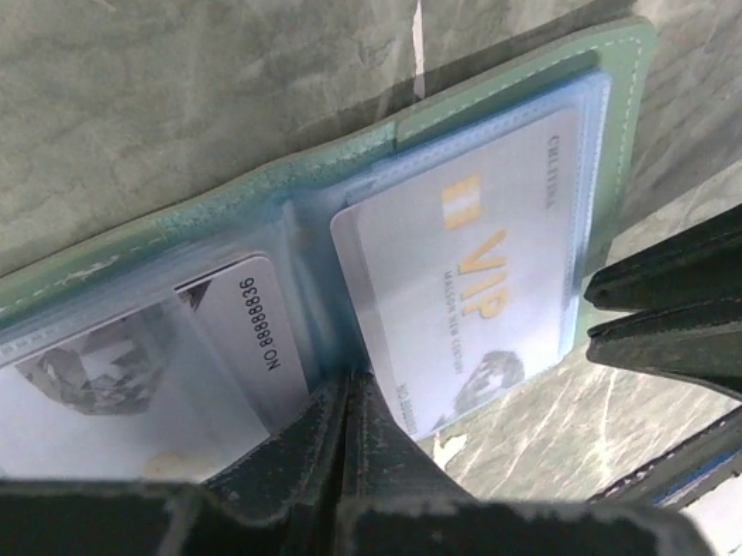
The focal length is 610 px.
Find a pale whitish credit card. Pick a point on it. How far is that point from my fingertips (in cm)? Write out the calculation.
Where the fingertips would meet: pixel (351, 381), depth ≈ 14.9 cm
Pale whitish credit card: pixel (126, 404), depth ≈ 10.8 cm
Ahead = object depth - fingertip depth = 10.8 - 14.9 = -4.1 cm
Right of the fingertips ≈ -3.9 cm
Down from the fingertips ≈ -0.1 cm
Total distance = √(ahead² + right² + down²) = √((-4.1)² + (-3.9)² + (-0.1)²) = 5.7 cm
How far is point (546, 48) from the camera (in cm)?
11.6
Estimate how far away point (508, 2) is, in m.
0.108
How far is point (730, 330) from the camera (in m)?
0.128
